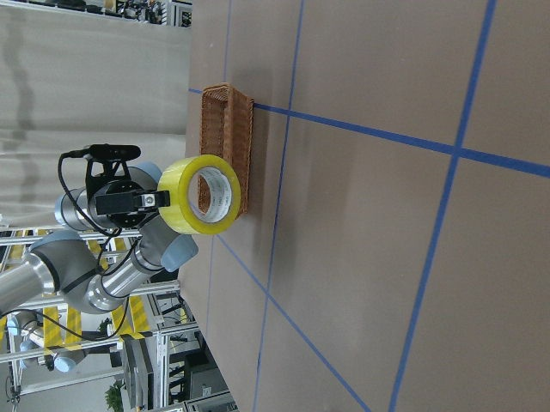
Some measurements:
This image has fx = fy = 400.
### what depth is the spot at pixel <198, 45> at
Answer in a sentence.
The spot at pixel <198, 45> appears at a camera distance of 131.4 cm.

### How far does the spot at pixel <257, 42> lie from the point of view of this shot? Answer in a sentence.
The spot at pixel <257, 42> sits 90.3 cm from the camera.

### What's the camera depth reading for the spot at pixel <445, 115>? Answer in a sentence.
Along the camera's viewing axis, the spot at pixel <445, 115> is 44.7 cm out.

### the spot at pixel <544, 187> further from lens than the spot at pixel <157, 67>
No

